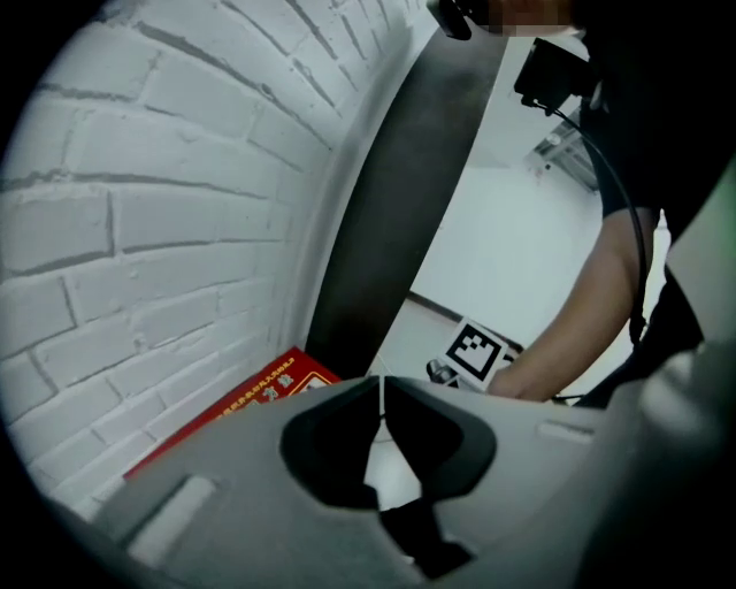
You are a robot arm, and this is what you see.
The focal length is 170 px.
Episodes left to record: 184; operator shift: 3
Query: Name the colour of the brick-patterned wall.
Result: White
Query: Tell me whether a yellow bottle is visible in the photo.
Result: No, there is no yellow bottle in view.
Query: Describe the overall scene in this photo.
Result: A fisheye view looks past a gripper with black jaws towards a white brick-patterned wall on the left and a person in dark clothing on the right. The person's arm reaches down near a square black-and-white marker, and a red item with yellow writing lies by the wall.
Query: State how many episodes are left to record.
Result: 184 episodes
Query: Need the farther of the point at (247, 397) and the spot at pixel (470, 314) from the camera. Reply in plain English.
Result: Farther: the spot at pixel (470, 314)
